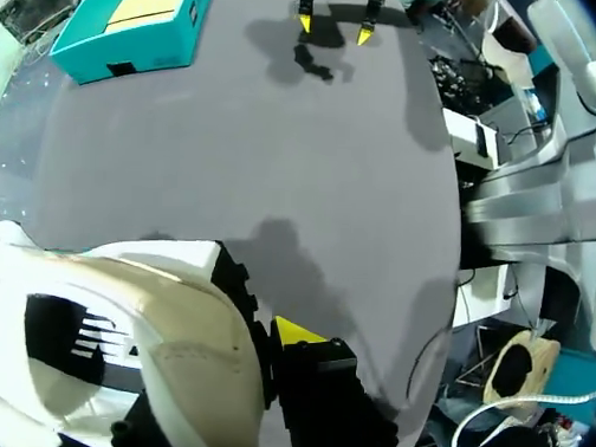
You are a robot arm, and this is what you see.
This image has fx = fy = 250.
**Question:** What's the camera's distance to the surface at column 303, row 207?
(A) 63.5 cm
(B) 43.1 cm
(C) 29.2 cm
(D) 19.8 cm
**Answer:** B

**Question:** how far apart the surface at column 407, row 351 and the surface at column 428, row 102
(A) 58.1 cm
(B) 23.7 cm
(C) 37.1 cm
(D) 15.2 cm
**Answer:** A

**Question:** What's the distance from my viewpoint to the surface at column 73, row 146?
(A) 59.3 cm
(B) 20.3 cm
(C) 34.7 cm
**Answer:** C

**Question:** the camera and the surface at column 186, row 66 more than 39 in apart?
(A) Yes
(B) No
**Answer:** B

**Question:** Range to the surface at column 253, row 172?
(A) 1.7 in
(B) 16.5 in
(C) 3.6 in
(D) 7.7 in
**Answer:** B

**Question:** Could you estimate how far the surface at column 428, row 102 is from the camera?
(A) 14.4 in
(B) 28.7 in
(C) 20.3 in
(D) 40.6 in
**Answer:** C

